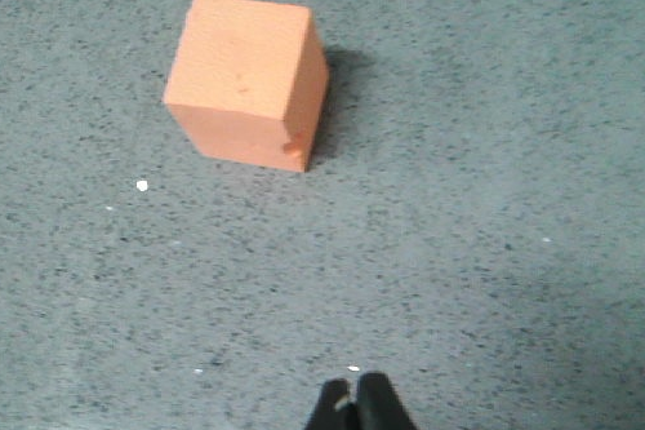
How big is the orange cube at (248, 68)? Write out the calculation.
Actual size ≈ 7.8 cm
Edge pixels: (233, 159), (260, 1)
Size in the image = √((260 − 233)² + (159 − 1)²) = 160 px
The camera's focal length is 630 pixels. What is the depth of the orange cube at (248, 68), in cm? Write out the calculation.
Depth = focal length × actual size ÷ size in the image = 630 × 7.8 ÷ 160 = 30.7 cm
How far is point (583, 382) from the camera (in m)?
0.288
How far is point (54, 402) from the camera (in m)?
0.315
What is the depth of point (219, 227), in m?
0.331
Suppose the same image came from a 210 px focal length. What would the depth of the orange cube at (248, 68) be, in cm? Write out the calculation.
Depth = focal length × actual size ÷ size in the image = 210 × 7.8 ÷ 160 = 10.2 cm
